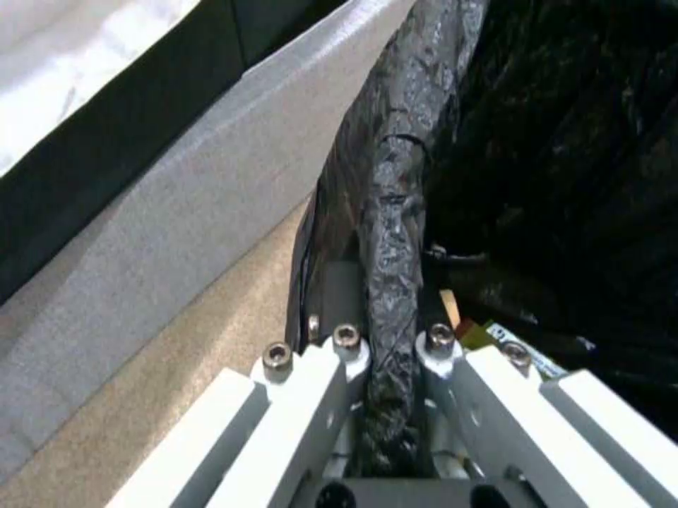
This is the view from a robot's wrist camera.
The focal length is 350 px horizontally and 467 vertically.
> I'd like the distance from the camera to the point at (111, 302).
around 38.1 cm
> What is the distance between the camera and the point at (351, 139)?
around 12.6 cm
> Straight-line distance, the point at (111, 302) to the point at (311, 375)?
around 38.9 cm
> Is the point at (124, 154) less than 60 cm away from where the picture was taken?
yes
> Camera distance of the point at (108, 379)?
around 43.0 cm
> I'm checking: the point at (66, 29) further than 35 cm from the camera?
no
